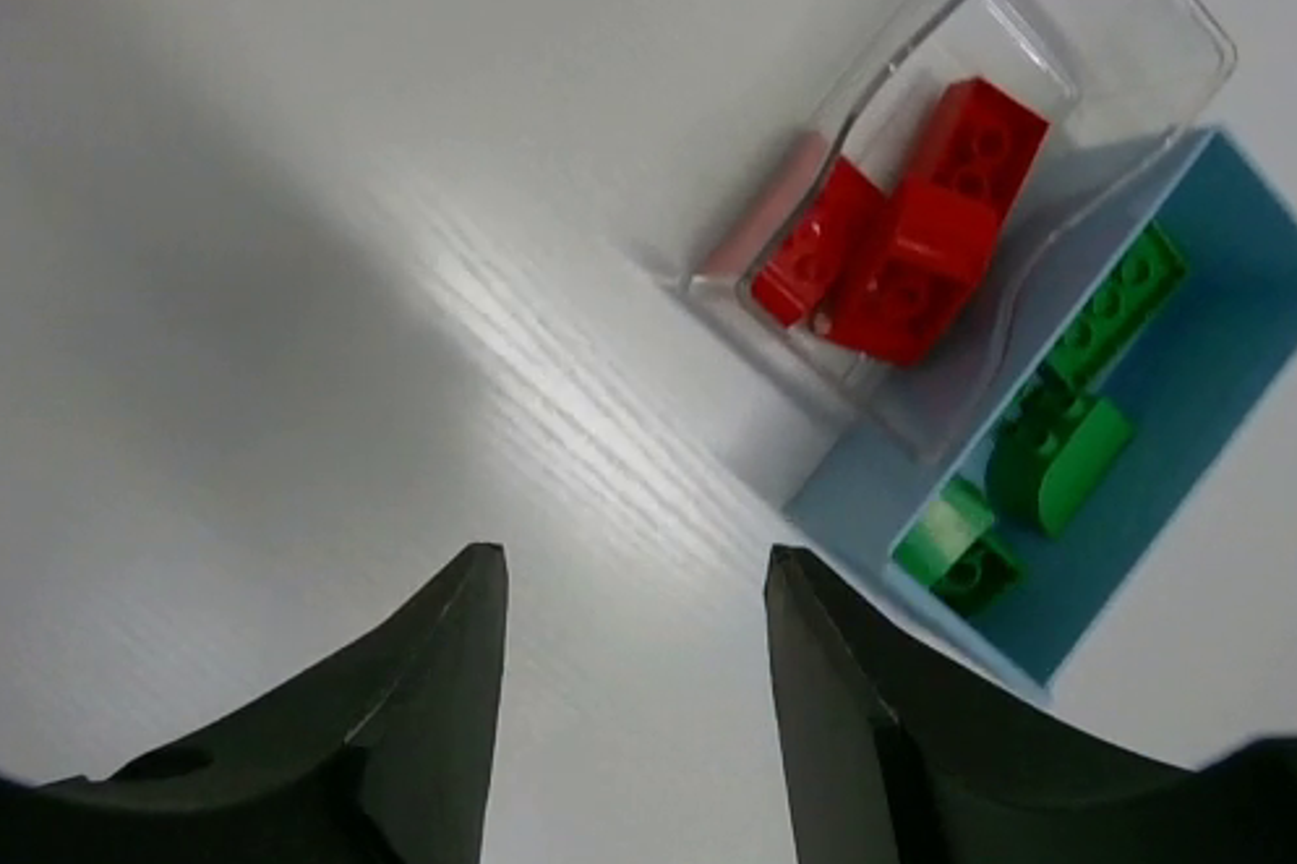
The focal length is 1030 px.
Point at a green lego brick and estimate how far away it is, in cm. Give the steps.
Location: (1133, 293)
Edge pixels: (1062, 383), (1172, 243)
Size in the image = √((1172 − 1062)² + (383 − 243)²) = 178 px
Real size ≈ 6.4 cm
Distance from the camera = focal length × real size ÷ size in the image = 1030 × 6.4 ÷ 178 = 37.0 cm
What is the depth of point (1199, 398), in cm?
33.7
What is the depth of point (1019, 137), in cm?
34.0
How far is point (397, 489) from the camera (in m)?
0.321
